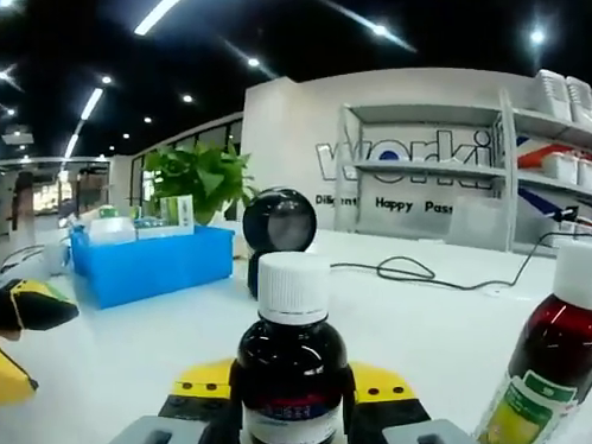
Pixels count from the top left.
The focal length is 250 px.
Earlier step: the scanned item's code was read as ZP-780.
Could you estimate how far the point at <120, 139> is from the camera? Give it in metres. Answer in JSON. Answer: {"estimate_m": 4.9}
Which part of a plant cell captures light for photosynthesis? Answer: The chloroplast
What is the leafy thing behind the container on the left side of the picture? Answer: It is a green plant.
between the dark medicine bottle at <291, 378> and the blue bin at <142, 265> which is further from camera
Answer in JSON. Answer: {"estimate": "blue bin"}
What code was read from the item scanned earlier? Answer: The code read earlier was ZP-780.
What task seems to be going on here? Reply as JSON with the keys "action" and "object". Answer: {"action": "gripping", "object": "dark bottle with a white cap"}
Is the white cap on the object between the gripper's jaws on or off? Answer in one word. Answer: On
